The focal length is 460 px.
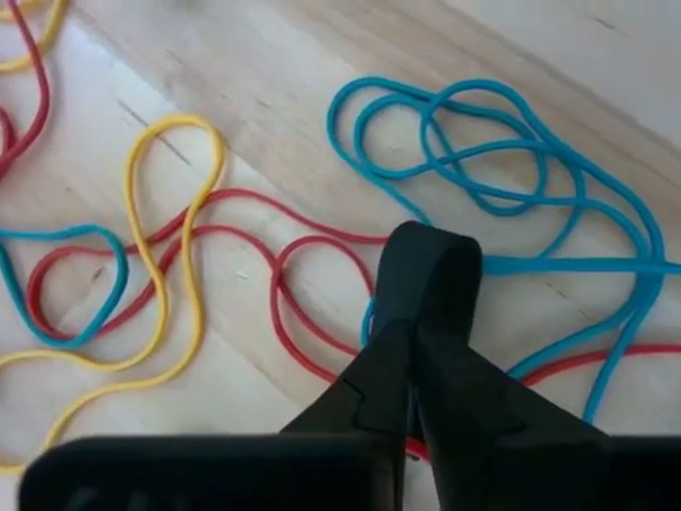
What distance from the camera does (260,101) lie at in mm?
146

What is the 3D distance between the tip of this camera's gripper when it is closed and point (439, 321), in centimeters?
1.0

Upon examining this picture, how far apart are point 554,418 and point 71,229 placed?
0.502 ft

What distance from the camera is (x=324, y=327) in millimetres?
135

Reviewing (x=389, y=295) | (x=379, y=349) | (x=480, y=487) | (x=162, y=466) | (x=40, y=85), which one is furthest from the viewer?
(x=40, y=85)

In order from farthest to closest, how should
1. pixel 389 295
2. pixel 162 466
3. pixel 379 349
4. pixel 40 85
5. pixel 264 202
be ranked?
pixel 40 85 > pixel 264 202 > pixel 389 295 > pixel 379 349 > pixel 162 466

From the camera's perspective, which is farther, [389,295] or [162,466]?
[389,295]

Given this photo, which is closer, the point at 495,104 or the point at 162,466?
the point at 162,466

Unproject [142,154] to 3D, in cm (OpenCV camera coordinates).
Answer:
(-6.4, -3.3, 15.3)

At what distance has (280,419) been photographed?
135 mm

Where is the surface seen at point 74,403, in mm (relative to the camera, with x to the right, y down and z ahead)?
(-84, 47, 149)

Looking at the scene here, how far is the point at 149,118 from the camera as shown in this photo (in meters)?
0.15

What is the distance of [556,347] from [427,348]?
0.167 ft

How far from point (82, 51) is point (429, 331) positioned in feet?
0.50

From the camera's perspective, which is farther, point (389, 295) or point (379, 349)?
point (389, 295)

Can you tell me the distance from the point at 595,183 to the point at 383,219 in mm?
59

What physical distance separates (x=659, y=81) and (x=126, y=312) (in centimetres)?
17.1

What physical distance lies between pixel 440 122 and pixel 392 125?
0.01m

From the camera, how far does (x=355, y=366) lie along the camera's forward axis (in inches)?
3.13

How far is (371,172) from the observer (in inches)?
5.32

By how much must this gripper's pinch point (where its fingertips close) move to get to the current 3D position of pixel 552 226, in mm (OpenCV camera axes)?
(42, -28, 15)

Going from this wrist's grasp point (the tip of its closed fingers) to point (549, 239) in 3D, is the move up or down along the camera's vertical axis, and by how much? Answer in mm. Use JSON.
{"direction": "up", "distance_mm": 25}

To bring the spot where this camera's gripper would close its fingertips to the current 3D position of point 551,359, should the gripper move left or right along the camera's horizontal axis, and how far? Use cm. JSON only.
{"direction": "right", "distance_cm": 4.0}

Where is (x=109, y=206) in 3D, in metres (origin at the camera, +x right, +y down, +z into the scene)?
(-0.075, -0.016, 0.154)

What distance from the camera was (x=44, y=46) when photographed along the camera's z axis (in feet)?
0.54

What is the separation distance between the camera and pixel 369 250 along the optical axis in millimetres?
134

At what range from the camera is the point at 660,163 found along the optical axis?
11.9cm
